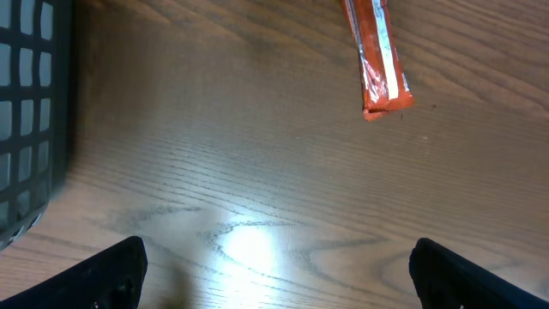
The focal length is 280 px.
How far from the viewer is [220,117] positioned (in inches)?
11.57

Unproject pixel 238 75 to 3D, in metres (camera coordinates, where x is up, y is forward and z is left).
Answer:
(0.082, 0.286, 0.038)

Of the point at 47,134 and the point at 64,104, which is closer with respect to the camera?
the point at 47,134

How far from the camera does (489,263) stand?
1.181 ft

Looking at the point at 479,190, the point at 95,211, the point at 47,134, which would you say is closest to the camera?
the point at 47,134

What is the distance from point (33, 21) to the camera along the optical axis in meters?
0.20

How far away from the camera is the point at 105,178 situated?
0.979ft

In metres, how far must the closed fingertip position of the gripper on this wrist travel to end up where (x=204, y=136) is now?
0.22

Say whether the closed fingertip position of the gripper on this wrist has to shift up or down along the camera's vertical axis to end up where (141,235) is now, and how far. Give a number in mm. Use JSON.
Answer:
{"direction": "down", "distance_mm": 58}

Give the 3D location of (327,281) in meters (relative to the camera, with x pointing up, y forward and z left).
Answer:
(-0.159, 0.348, -0.064)

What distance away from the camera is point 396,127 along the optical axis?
1.023 ft

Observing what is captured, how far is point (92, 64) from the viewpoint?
27.3 centimetres

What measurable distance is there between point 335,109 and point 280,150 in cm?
7.4

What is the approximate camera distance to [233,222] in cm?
32.1

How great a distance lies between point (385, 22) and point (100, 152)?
312mm

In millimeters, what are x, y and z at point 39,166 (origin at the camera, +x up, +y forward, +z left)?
(-9, 229, 196)

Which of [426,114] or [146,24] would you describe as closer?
[146,24]

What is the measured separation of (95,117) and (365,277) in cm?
36.2

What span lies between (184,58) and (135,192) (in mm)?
154

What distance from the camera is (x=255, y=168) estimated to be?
309mm

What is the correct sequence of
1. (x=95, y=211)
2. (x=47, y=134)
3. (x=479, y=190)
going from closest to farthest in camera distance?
(x=47, y=134) → (x=95, y=211) → (x=479, y=190)

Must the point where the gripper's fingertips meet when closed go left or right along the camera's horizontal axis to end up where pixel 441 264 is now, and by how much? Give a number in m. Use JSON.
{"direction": "right", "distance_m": 0.048}

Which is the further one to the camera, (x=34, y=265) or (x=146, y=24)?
(x=34, y=265)

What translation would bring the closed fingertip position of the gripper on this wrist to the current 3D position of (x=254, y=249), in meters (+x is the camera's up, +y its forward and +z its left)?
(-0.078, 0.236, 0.025)

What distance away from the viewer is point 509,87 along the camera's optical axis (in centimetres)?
31.3

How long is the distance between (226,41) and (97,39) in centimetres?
12.4

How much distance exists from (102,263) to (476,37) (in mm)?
379
